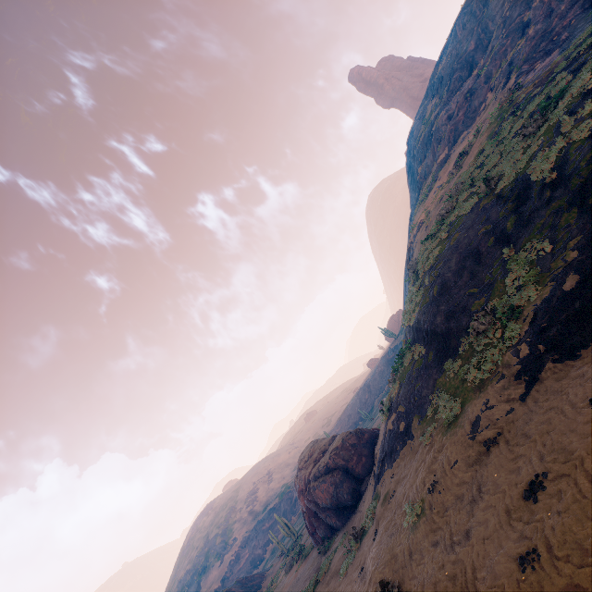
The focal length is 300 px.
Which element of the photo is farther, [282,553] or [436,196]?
[282,553]

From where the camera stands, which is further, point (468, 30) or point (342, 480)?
point (468, 30)

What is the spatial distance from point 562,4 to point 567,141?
23680mm

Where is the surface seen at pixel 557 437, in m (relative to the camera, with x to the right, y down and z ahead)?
(5.76, 3.11, 6.53)

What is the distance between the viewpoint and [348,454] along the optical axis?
19562mm

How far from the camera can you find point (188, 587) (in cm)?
6019

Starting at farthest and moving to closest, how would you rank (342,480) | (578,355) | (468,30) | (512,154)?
1. (468,30)
2. (342,480)
3. (512,154)
4. (578,355)

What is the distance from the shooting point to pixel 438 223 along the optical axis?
18750mm

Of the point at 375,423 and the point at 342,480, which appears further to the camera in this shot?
the point at 375,423

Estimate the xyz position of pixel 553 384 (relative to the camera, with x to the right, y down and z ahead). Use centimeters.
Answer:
(689, 236, 791)

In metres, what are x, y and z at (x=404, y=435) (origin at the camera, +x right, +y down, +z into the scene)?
(5.23, 6.70, 14.24)

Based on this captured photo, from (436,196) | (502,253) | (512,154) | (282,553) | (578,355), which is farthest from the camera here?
(282,553)

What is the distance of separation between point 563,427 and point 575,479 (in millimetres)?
1354

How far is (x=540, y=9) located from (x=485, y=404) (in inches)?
1425

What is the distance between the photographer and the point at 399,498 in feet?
38.4

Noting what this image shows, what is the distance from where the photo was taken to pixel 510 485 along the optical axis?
6.87 meters

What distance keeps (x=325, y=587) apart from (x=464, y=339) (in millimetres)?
13834

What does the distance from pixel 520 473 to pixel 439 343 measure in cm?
770

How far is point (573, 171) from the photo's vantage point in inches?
408

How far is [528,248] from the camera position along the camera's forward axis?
36.1 feet

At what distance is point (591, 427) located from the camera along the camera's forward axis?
5.91 metres

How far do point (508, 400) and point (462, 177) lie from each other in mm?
17028

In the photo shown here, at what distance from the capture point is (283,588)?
23453mm
